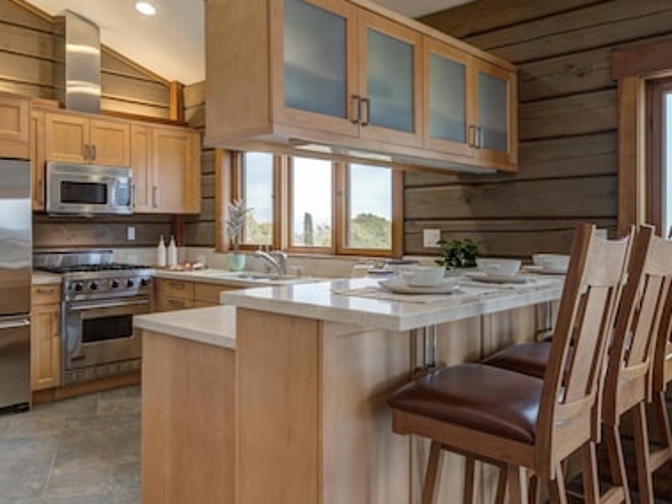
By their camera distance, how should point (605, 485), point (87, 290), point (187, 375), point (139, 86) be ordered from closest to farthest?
point (187, 375) → point (605, 485) → point (87, 290) → point (139, 86)

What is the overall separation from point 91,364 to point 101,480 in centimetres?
158

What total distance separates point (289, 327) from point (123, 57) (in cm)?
416

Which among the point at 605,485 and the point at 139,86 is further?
the point at 139,86

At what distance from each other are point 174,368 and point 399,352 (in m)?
0.82

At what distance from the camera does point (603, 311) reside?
1544mm

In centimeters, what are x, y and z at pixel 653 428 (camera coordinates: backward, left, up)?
(-298, -149, -84)

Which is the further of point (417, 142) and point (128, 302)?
point (128, 302)

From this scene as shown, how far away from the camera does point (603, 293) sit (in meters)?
1.50

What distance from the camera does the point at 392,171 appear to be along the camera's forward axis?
12.4 ft

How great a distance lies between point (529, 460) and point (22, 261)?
339cm

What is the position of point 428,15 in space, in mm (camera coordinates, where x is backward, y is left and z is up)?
(-3544, -555, 1473)

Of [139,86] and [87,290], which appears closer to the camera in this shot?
[87,290]

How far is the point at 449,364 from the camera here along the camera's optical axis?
6.94ft

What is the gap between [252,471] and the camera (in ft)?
5.64

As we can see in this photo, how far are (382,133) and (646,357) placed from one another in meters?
1.22

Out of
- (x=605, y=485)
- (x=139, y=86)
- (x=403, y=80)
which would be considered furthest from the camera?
(x=139, y=86)

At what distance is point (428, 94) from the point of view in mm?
2592

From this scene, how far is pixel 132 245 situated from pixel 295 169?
1698mm

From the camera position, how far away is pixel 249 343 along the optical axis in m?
1.70

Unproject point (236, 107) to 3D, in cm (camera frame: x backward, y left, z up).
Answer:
(-195, 36, 52)

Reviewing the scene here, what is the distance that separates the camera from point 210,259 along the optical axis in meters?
5.00

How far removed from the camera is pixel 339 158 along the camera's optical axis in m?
2.62
